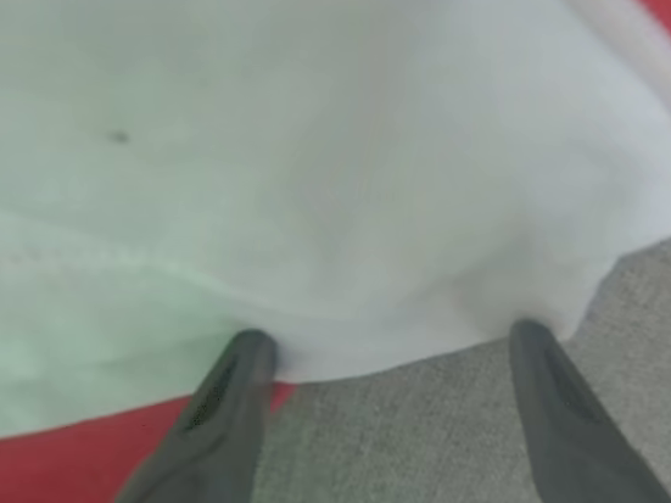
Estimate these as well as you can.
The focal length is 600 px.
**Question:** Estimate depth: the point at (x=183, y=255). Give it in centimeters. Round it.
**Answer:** 10 centimeters

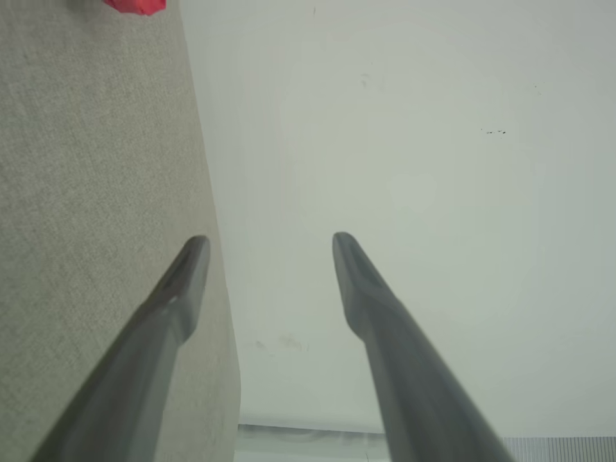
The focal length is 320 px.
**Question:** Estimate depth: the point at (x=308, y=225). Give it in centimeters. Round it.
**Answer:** 73 centimeters

